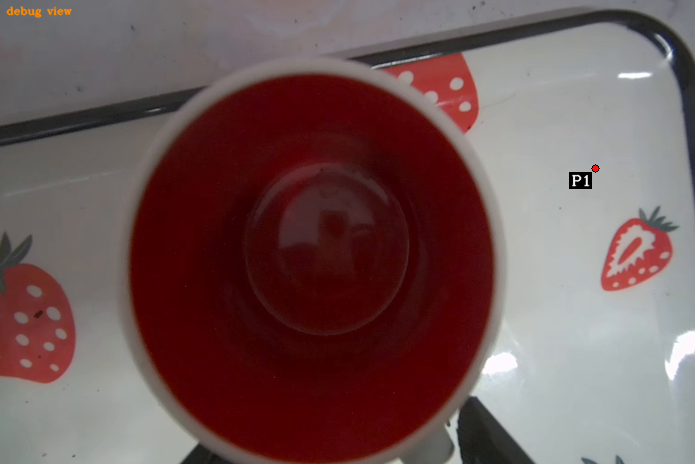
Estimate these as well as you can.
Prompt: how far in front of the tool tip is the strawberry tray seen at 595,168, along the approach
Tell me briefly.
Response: 9.0 cm ahead.

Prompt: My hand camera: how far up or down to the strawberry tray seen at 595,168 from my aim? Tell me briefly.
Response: Shift 5.0 cm up to line up.

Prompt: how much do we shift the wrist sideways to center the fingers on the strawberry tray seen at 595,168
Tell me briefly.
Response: Probably 12.0 cm to the right.

